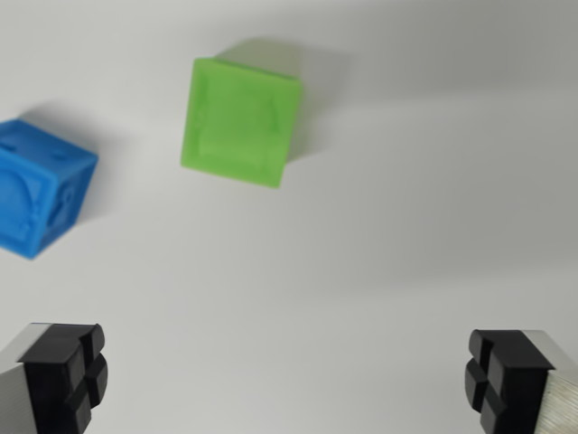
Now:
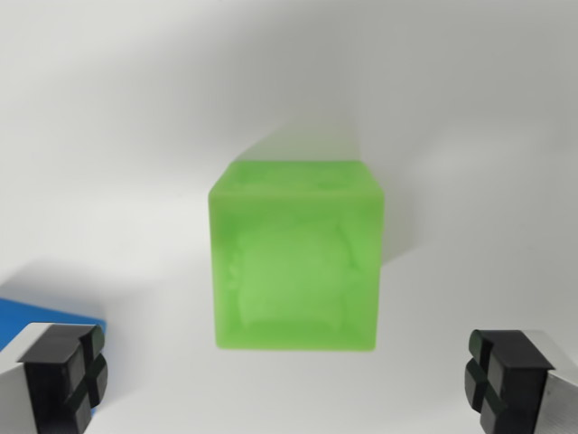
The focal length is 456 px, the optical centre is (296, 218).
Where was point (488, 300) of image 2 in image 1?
[366, 199]
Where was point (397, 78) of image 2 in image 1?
[335, 28]
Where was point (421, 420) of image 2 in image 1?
[306, 278]
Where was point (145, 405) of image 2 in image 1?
[113, 227]
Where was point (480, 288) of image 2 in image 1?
[363, 190]
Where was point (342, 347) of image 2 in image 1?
[259, 183]
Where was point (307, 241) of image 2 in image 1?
[250, 107]
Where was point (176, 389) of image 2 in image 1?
[138, 219]
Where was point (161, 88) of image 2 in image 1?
out of view
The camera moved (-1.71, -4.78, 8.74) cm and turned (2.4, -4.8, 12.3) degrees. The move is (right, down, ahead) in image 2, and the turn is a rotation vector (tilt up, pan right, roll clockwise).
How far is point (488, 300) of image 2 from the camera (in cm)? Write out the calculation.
Match in image 1: (366, 199)
Lens distortion: small
Corrected for the turn = (366, 199) rotated by (-2.4, 4.8, -12.3) degrees = (402, 199)
Parallax in y = 199 - 300 = -101 px
Pixels from centre = 199 - 218 = -19 px
Depth = (focal length * move down - pixels from centre * move ahead) / parallax = (456 * (-4.78) - (-19) * 8.74) / (-101) = (-2179.68 - (-166.06)) / (-101) = -2013.62 / (-101) = 19.9 cm
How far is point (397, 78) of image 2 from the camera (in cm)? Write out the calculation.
Match in image 1: (335, 28)
Lens distortion: small
Corrected for the turn = (335, 28) rotated by (-2.4, 4.8, -12.3) degrees = (333, 41)
Parallax in x = 333 - 397 = -64 px
Pixels from centre = 333 - 296 = 37 px
Depth = (focal length * move right - pixels from centre * move ahead) / parallax = (456 * (-1.71) - 37 * 8.74) / (-64) = (-779.76 - 323.38) / (-64) = -1103.14 / (-64) = 17.2 cm
